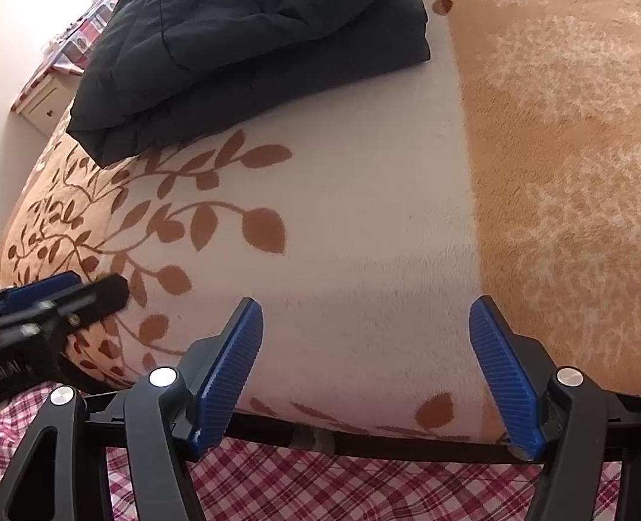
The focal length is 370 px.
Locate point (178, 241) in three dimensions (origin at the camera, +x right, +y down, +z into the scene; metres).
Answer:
(-0.088, -0.010, 0.216)

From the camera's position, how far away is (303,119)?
0.701 ft

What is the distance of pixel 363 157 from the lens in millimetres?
182

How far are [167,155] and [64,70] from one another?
1415mm

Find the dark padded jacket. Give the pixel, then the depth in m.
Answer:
[260, 9], 0.166 m

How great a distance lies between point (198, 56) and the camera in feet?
0.574

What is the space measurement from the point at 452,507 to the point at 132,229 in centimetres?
28.8

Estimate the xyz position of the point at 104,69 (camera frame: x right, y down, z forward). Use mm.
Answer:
(-154, -123, 196)

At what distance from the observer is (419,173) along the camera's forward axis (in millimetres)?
165

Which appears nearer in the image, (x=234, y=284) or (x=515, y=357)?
(x=515, y=357)

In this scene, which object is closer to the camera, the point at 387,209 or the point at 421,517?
the point at 387,209

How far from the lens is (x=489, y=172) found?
5.91 inches

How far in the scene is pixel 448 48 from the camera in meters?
0.192

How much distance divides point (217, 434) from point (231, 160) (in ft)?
0.605

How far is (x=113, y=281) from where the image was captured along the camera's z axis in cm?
22.2

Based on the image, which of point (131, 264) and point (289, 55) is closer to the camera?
point (289, 55)

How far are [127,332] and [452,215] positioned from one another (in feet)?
0.743

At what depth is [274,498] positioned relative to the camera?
228mm
